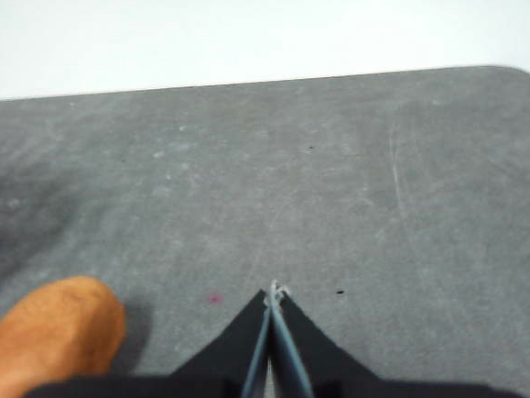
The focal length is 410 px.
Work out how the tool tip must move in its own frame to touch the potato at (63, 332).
left: 11.0 centimetres, down: 6.1 centimetres and forward: 6.5 centimetres

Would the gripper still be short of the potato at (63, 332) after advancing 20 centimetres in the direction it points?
no

